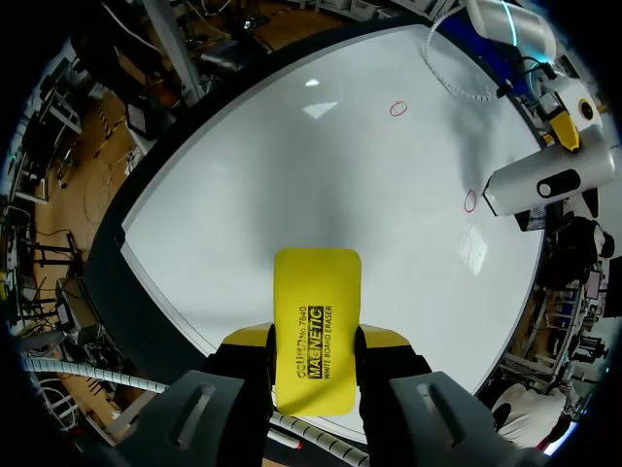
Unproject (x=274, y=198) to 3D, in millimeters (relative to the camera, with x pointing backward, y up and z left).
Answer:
(-194, 38, 40)

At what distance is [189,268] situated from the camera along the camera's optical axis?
17.9cm

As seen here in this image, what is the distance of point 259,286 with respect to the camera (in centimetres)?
18.6

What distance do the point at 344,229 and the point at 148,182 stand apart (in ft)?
0.787

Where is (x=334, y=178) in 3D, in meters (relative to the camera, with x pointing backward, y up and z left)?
(-0.202, 0.060, -0.019)

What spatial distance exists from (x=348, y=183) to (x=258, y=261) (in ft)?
0.388

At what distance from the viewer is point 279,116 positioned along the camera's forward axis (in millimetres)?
202

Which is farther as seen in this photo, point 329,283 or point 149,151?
point 149,151

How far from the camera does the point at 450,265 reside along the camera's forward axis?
0.687ft

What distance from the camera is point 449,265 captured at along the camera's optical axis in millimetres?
209

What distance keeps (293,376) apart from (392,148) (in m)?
0.239

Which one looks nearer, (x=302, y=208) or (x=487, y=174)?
(x=302, y=208)

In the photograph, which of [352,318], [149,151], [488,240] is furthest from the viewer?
[488,240]

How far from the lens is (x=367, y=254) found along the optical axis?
7.84 inches

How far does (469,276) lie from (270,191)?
10.51 inches

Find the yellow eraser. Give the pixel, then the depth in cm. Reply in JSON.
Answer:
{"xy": [316, 291], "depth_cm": 10.0}

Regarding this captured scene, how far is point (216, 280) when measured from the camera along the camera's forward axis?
0.596 feet

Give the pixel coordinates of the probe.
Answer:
(540, 182)

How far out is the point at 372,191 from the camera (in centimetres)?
20.5
